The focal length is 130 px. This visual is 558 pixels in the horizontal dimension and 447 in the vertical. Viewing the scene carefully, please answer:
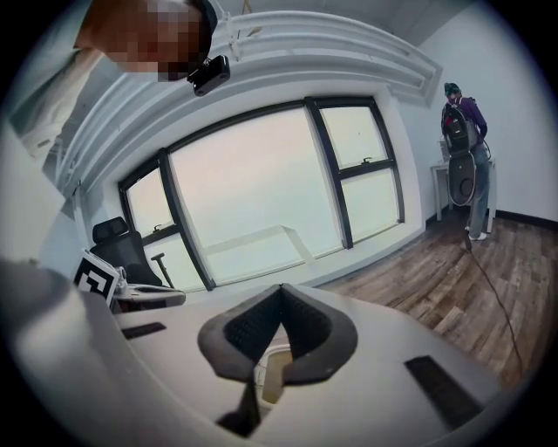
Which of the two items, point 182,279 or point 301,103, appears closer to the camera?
point 301,103

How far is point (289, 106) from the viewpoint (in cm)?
113.0

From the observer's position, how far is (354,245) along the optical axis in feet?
4.540

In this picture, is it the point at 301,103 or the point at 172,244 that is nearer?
the point at 301,103

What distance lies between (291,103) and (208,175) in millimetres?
1160

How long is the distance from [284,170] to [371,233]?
129.1 cm

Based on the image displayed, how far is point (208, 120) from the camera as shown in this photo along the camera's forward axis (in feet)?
3.325

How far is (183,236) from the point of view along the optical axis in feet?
4.020

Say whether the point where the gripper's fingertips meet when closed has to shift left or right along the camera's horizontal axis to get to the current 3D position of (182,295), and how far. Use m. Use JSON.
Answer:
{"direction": "left", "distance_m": 0.166}

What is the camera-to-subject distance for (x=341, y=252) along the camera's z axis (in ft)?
4.442

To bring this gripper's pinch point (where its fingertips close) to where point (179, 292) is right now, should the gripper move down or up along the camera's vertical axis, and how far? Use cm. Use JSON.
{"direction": "down", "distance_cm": 7.5}

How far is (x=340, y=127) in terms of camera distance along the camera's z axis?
3.971ft

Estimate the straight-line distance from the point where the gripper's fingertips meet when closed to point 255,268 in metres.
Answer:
1.436

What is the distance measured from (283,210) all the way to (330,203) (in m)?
0.516

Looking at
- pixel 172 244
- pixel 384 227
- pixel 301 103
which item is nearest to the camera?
pixel 301 103

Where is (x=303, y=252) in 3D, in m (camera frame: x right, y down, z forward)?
(0.251, 0.356, 1.373)

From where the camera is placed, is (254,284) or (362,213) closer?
(254,284)

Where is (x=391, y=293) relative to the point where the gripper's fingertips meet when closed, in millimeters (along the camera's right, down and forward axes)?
(802, 481, 597)

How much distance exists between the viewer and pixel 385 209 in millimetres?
1417

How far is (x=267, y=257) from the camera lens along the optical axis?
4.633ft

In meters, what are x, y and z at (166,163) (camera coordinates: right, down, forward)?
(-1.250, -0.616, 1.116)

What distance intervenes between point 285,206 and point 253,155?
613 millimetres

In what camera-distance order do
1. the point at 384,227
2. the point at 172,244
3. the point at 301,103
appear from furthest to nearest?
the point at 384,227, the point at 172,244, the point at 301,103

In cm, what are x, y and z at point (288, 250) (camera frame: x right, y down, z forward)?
(8.4, 33.4, 141.3)

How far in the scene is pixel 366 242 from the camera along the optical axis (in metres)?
1.355

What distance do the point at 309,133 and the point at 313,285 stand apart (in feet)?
4.980

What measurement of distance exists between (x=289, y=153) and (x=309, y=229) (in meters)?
0.824
